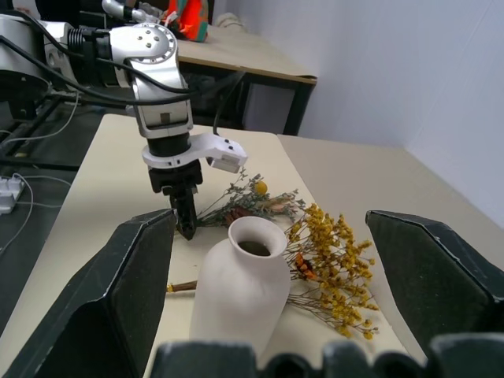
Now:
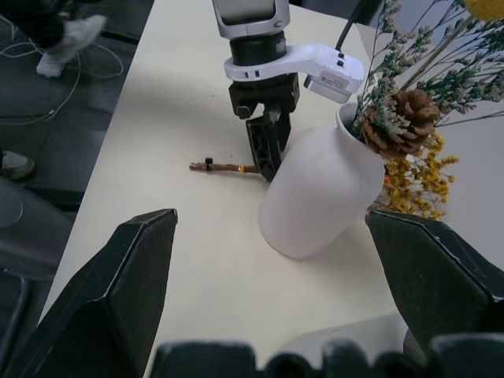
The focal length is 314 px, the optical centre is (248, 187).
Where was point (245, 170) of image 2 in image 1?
[174, 289]
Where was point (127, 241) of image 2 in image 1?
on the gripper
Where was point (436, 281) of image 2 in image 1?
on the gripper
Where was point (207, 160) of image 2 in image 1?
hidden
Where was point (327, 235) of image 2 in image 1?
[254, 344]
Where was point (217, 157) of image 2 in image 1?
hidden
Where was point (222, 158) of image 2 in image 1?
hidden
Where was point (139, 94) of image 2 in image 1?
[69, 230]
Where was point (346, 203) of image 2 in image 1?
[256, 311]
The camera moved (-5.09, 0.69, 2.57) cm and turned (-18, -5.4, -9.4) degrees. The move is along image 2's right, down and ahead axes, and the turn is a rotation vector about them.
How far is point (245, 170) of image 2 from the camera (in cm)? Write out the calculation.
In image 1: (174, 289)
Lens distortion: small
With the camera's turn undone = (174, 289) rotated by (18, 5.4, 9.4) degrees = (200, 176)
Shift in x = 200 - 245 = -45 px
Pixels from centre = 200 - 248 = -48 px
Depth = (focal length · move right - pixels from centre · move ahead) / shift = (314 · (-5.09) - (-48) · 2.57) / (-45) = (-1598.26 - (-123.36)) / (-45) = -1474.9 / (-45) = 32.8 cm
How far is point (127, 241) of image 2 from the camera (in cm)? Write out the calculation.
In image 1: it moves with the camera, so can't triangulate
Estimated depth ≈ 7.0 cm
